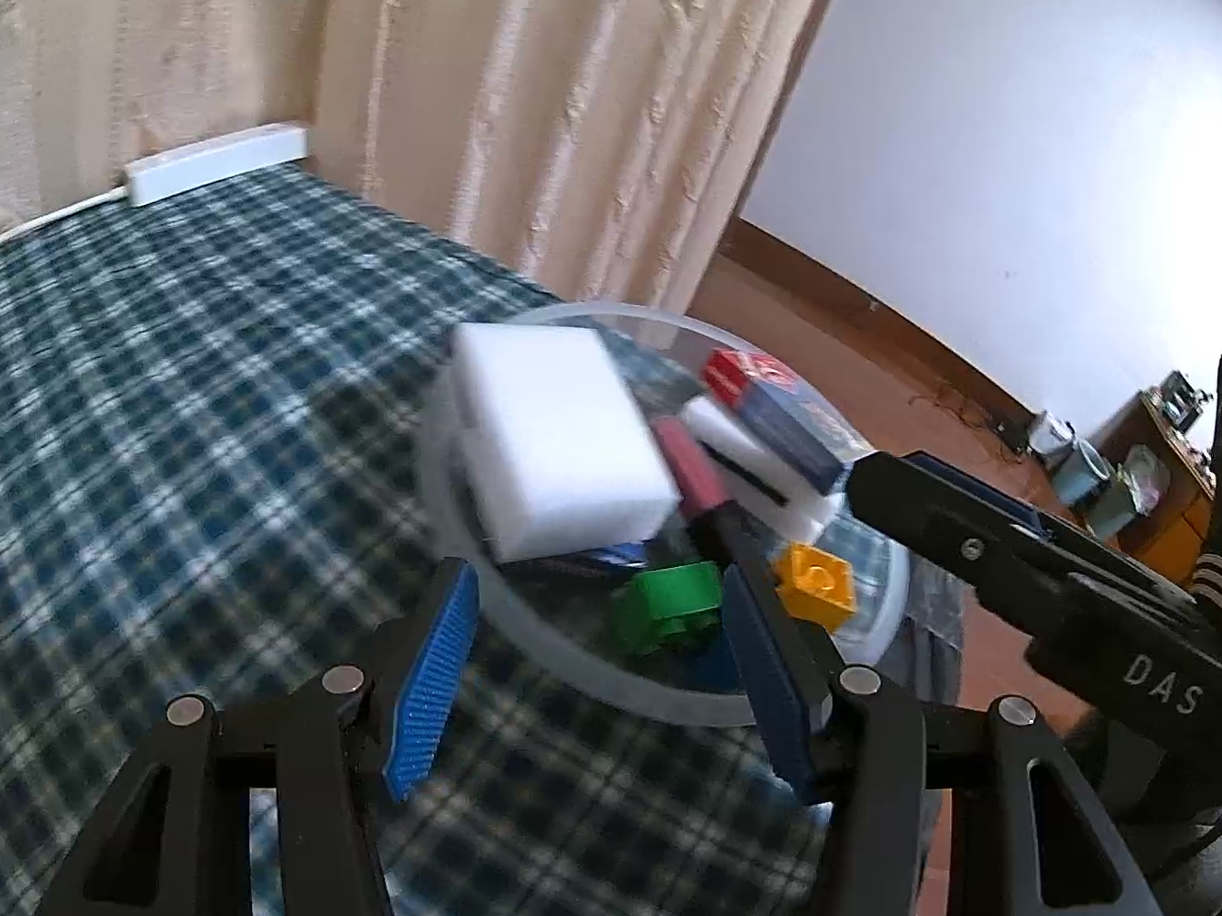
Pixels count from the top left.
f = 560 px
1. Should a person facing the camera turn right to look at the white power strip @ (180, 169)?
Yes
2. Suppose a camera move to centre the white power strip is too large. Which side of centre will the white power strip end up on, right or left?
Right
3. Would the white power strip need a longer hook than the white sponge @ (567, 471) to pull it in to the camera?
Yes
